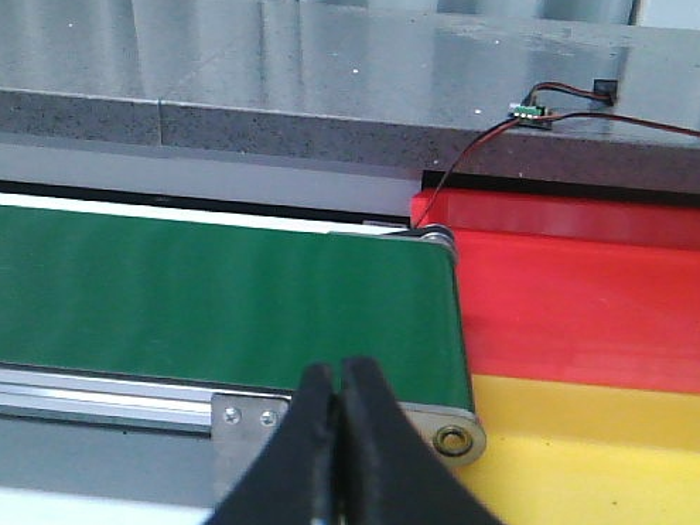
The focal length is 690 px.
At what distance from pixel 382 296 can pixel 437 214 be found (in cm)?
23.6

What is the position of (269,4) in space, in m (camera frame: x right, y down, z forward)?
(-0.123, -0.392, 1.043)

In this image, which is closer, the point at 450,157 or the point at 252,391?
the point at 252,391

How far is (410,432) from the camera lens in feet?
0.296

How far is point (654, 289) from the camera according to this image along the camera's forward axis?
52.8cm

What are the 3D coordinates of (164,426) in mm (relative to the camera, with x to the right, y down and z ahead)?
(-80, 71, 305)

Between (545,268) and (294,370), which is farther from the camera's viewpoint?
(545,268)

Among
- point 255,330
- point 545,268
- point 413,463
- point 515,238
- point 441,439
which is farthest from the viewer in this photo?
point 515,238

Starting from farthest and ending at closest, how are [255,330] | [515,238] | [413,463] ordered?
[515,238]
[255,330]
[413,463]

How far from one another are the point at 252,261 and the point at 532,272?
248 millimetres

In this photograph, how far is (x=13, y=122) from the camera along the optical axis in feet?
1.895

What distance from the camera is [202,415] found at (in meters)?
0.299

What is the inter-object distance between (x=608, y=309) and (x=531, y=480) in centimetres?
18.8

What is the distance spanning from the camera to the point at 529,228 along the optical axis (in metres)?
0.592

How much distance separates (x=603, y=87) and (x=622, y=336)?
0.287m

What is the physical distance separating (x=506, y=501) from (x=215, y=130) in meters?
0.367

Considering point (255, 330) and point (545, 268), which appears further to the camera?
point (545, 268)

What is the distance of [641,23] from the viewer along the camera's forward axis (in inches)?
43.55

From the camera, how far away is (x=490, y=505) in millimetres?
338

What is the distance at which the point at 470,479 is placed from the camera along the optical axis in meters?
0.353

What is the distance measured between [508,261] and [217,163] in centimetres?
25.6

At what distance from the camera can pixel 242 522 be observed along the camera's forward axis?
72 mm

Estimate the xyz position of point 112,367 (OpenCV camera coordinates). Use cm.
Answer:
(-10.2, 4.5, 30.0)
